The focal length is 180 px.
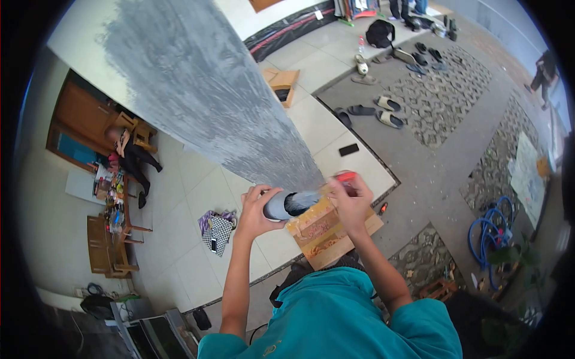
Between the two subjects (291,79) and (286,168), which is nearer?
(286,168)

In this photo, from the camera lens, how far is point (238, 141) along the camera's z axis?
1.636 ft

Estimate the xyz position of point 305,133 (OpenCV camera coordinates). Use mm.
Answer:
(86, -378, 1538)

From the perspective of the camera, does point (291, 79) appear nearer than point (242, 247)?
No

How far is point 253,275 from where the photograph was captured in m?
1.365

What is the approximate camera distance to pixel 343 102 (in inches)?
61.60

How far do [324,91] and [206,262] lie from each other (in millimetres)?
2025

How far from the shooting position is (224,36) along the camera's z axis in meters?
0.249

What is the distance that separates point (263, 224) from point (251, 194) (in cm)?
8.0

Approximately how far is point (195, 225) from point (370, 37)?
2.759 meters

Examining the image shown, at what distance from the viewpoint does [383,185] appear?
127.6cm

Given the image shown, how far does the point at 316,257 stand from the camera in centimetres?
125.2

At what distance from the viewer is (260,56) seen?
208.0 cm

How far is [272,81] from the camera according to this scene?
5.742 feet

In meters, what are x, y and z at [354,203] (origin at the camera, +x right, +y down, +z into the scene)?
(0.108, 0.048, 0.325)

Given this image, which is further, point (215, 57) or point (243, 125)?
point (243, 125)

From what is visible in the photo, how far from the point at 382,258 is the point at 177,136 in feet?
1.766

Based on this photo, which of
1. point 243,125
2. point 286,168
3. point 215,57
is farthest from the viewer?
point 286,168

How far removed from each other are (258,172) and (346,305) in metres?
0.524

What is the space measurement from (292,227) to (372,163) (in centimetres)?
79.2

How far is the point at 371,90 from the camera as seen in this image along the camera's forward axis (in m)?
1.526

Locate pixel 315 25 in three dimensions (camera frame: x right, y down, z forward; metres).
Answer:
(0.280, -2.152, 1.933)

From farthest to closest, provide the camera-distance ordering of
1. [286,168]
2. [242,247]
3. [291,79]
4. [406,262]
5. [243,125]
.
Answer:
[291,79], [406,262], [286,168], [243,125], [242,247]
